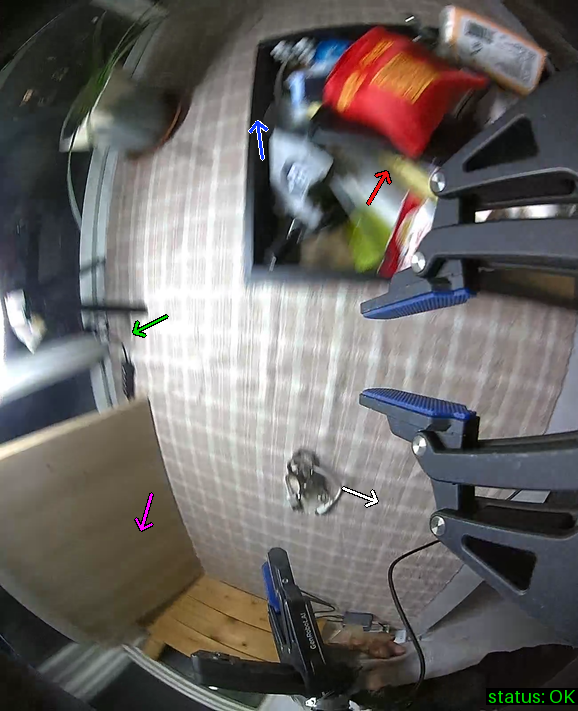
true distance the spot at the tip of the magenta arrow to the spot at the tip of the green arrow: 39.7 centimetres.
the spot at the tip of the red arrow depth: 16.9 centimetres.
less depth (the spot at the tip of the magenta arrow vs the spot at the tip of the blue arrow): The spot at the tip of the blue arrow.
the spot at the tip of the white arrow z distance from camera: 31.1 centimetres.
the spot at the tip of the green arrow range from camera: 38.9 centimetres.
